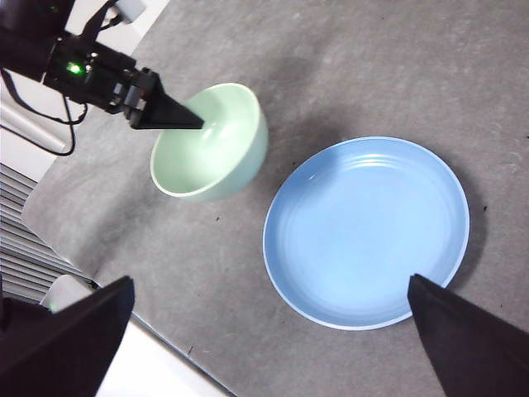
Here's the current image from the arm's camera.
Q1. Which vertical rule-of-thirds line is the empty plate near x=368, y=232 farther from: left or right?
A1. left

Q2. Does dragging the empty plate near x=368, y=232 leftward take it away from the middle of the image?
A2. no

